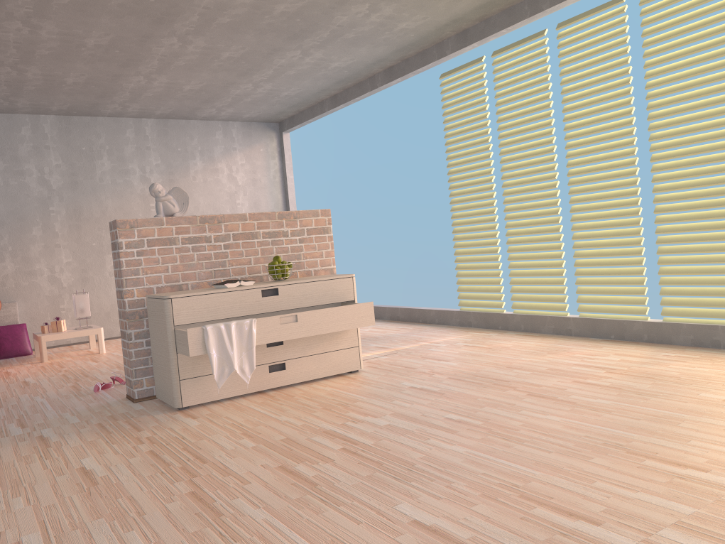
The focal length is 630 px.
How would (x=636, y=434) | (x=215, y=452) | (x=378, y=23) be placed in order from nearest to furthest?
(x=636, y=434) < (x=215, y=452) < (x=378, y=23)

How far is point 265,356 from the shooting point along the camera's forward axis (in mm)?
3571

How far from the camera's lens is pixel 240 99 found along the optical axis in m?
6.78

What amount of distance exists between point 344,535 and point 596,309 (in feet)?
10.5

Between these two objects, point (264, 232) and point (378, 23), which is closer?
point (264, 232)

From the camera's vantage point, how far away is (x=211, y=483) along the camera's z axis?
2.20 m

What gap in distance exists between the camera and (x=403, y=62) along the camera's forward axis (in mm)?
5866

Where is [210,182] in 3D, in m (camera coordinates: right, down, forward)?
(-1.85, -1.08, 7.65)

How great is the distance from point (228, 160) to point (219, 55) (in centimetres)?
262

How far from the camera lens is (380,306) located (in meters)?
6.60

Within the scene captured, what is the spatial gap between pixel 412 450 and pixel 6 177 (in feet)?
19.3

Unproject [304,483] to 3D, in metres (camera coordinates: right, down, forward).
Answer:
(-0.20, 0.71, 2.12)

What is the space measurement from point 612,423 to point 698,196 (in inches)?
74.8

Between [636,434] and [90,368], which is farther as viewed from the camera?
[90,368]

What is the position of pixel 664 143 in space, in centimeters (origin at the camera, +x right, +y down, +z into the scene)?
(186, -79, 386)

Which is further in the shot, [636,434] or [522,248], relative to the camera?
[522,248]

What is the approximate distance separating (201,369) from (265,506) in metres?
1.53

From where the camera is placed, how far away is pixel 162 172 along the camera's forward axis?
7.34m

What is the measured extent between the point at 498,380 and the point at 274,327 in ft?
4.05

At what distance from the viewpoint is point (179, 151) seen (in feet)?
24.5

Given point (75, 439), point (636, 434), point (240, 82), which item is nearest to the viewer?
point (636, 434)

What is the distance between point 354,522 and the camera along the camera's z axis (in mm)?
1787

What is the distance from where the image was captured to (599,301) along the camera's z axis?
4349 millimetres
